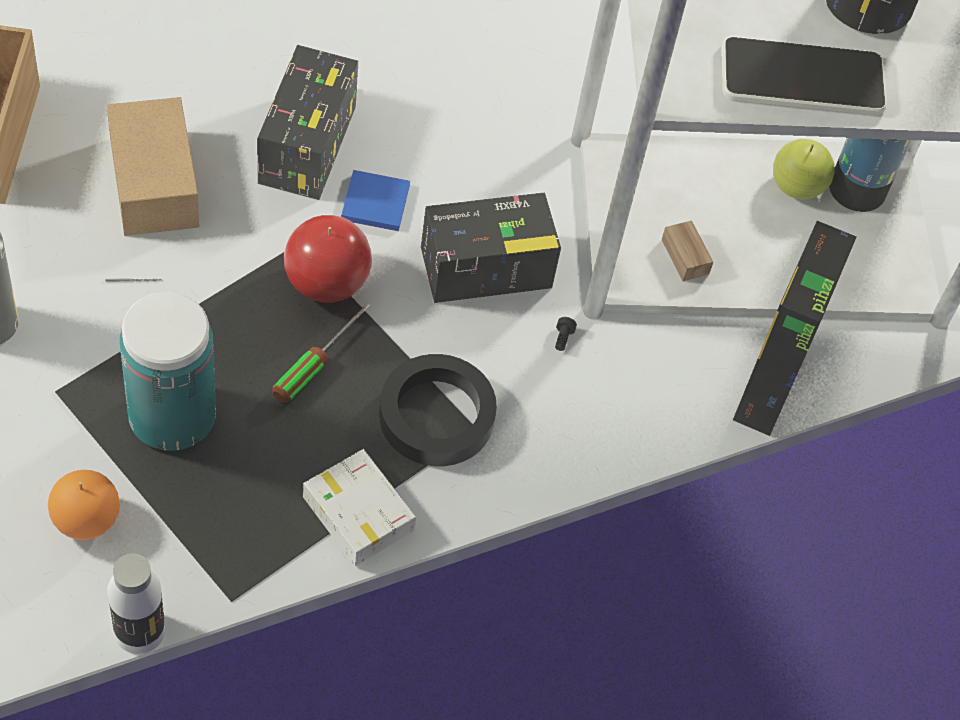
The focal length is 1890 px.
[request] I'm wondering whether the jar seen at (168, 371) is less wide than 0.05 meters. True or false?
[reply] false
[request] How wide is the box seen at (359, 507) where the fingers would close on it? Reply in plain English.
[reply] It's about 0.07 meters across.
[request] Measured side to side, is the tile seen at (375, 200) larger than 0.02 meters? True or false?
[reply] true
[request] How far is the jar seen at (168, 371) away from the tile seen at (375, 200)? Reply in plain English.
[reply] It comes to 0.36 meters.
